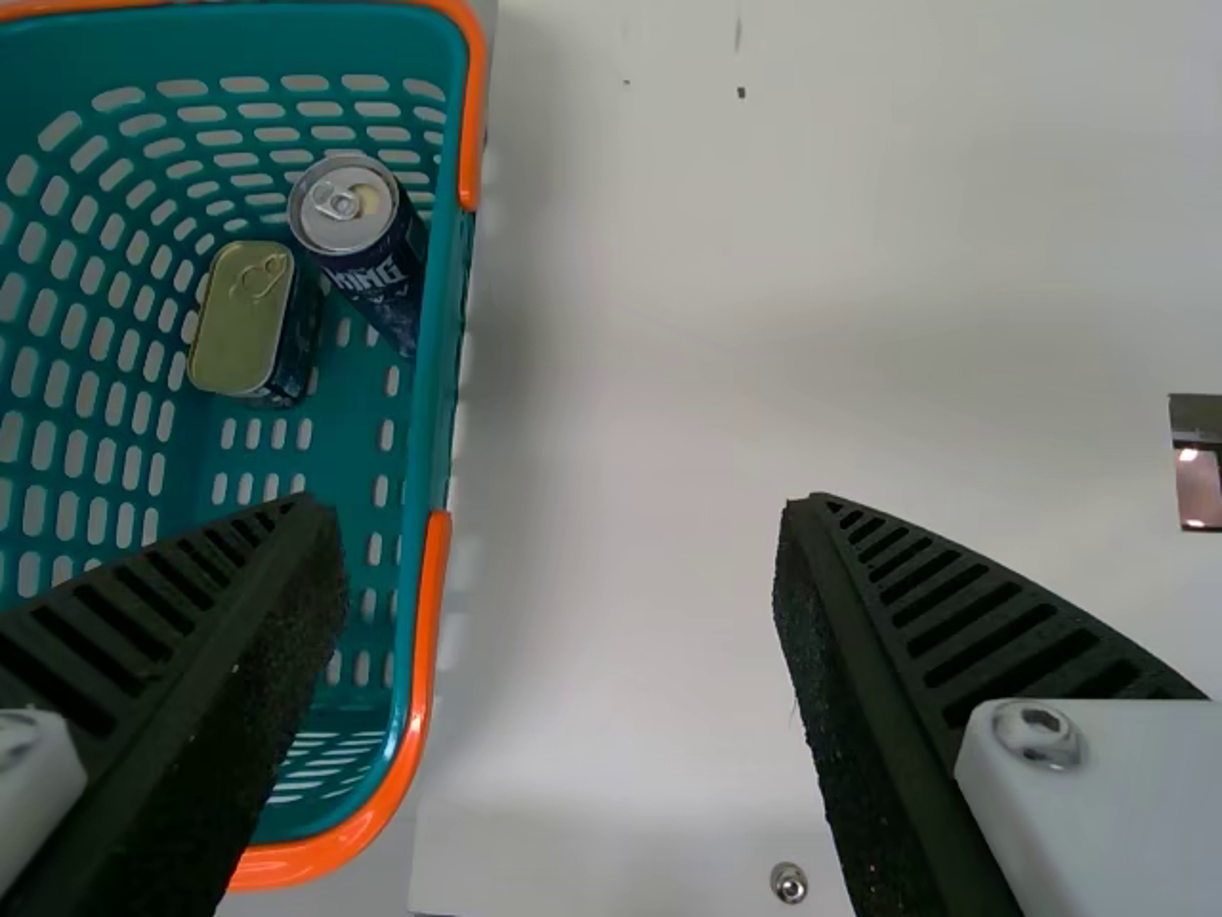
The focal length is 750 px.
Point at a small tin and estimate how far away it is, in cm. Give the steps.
Position in the image: (256, 335)
Endpoints: (241, 397), (278, 243)
Size in the image = sqrt((278 - 241)^2 + (397 - 243)^2) = 158 px
True size: about 10.2 cm
Depth = focal length * true size / size in the image = 750 * 10.2 / 158 = 48.4 cm
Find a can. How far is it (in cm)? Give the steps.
Position in the image: (354, 218)
Endpoints: (335, 284), (419, 217)
Size in the image = sqrt((419 - 335)^2 + (284 - 217)^2) = 107 px
True size: about 5.3 cm
Depth = focal length * true size / size in the image = 750 * 5.3 / 107 = 37.1 cm
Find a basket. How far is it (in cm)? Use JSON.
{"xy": [163, 125], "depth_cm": 41.6}
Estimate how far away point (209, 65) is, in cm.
38.4
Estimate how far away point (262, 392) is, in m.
0.453
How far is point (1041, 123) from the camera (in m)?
0.358
